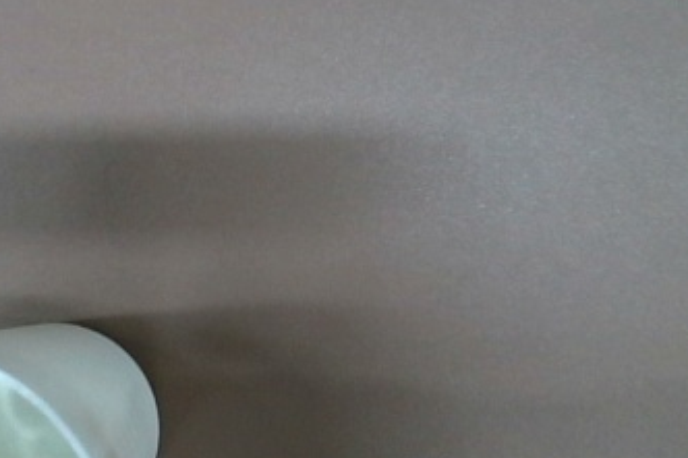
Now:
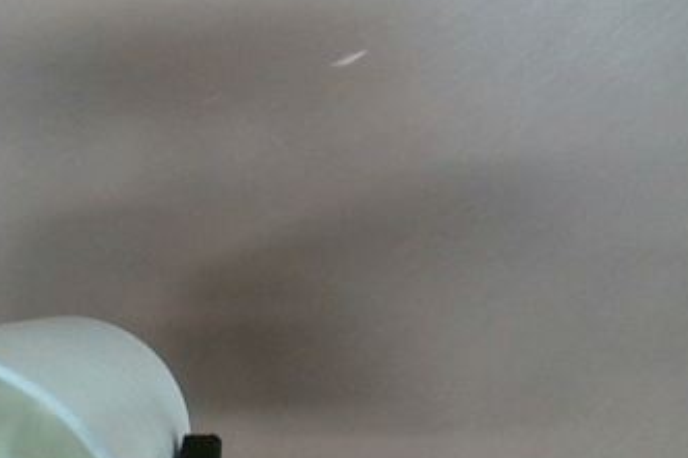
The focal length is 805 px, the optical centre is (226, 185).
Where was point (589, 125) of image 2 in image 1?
[187, 282]
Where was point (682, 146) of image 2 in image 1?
[269, 313]
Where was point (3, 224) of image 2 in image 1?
out of view
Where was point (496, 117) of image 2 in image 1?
[104, 262]
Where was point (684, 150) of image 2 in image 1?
[271, 318]
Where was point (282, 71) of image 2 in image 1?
out of view
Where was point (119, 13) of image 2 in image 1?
out of view
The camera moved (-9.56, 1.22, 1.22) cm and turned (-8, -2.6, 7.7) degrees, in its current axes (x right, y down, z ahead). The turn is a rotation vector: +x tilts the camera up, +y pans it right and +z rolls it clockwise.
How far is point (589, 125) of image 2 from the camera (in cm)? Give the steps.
Match in image 1: (187, 282)
Lens distortion: small
With the camera's turn undone = (187, 282) rotated by (8, 2.6, -7.7) degrees = (229, 171)
Disparity in x = 229 - 589 = -360 px
Pixels from centre = 229 - 226 = 3 px
Depth = (focal length * move right - pixels from centre * move ahead) / disparity = (805 * (-9.56) - 3 * 1.22) / (-360) = (-7695.8 - 3.66) / (-360) = -7699.46 / (-360) = 21.4 cm
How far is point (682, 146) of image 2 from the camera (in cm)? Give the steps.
Match in image 1: (269, 313)
Lens distortion: small
With the camera's turn undone = (269, 313) rotated by (8, 2.6, -7.7) degrees = (314, 191)
Disparity in x = 314 - 682 = -368 px
Pixels from centre = 314 - 226 = 88 px
Depth = (focal length * move right - pixels from centre * move ahead) / disparity = (805 * (-9.56) - 88 * 1.22) / (-368) = (-7695.8 - 107.36) / (-368) = -7803.16 / (-368) = 21.2 cm
